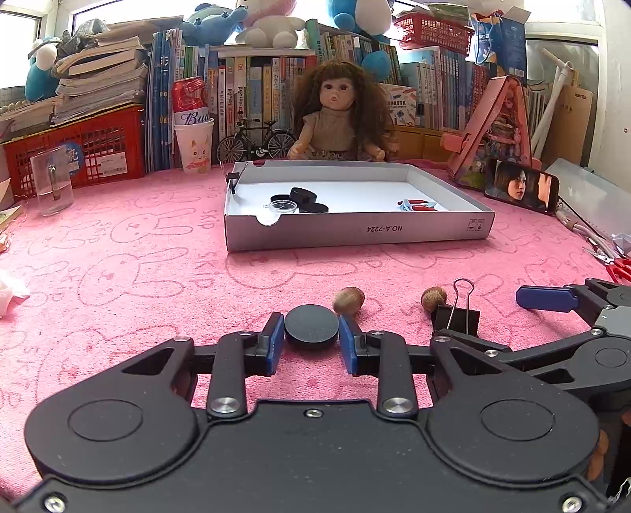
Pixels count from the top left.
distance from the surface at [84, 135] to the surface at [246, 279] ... 20.8 inches
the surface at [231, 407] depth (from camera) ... 2.3 inches
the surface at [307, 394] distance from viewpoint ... 5.6 inches
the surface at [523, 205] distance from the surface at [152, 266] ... 23.7 inches
